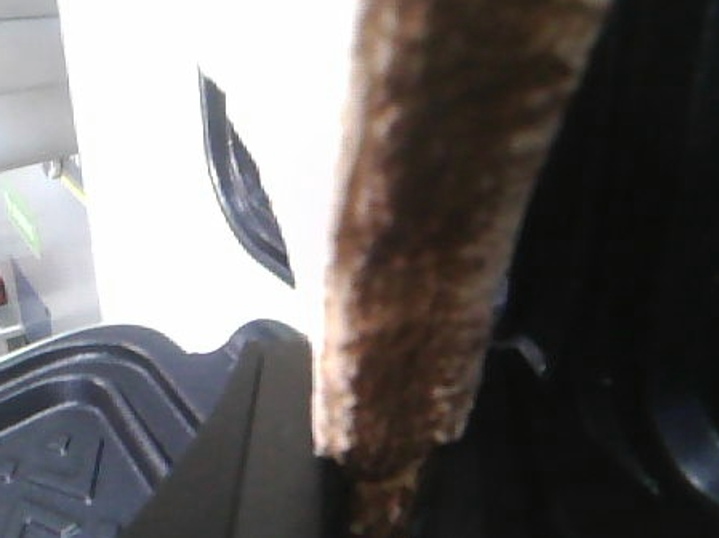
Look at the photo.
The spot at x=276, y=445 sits 9.0 centimeters from the camera.
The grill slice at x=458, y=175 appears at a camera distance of 6.8 centimeters.
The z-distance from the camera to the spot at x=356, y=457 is 8.8 centimeters.
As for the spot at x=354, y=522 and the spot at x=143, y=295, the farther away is the spot at x=143, y=295.
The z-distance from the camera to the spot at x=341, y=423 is 8.5 centimeters.
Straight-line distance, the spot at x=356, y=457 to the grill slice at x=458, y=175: 3.6 centimeters.
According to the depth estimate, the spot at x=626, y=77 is 9.6 centimeters from the camera.
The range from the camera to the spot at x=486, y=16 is 6.0 centimeters.
